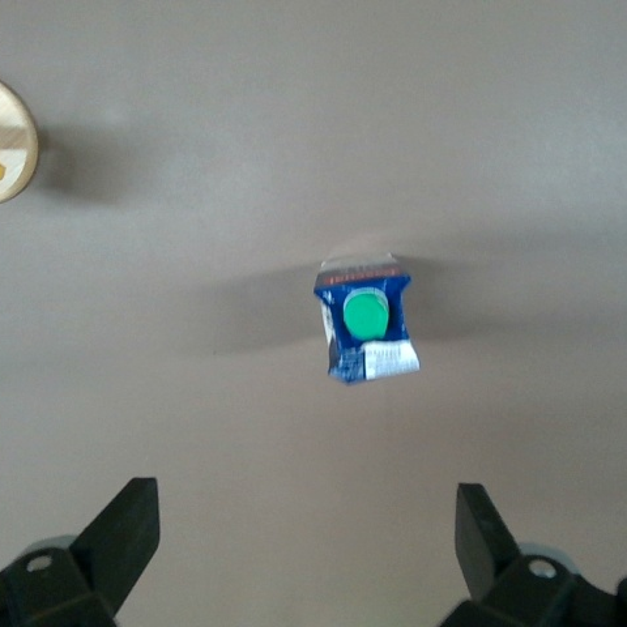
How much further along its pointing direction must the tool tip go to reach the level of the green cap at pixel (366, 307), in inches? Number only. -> 7.5
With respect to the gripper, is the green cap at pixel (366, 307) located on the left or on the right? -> right
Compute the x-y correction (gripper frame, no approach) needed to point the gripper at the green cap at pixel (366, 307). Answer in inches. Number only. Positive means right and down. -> 1.1, -2.1
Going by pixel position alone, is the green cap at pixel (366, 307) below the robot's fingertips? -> no
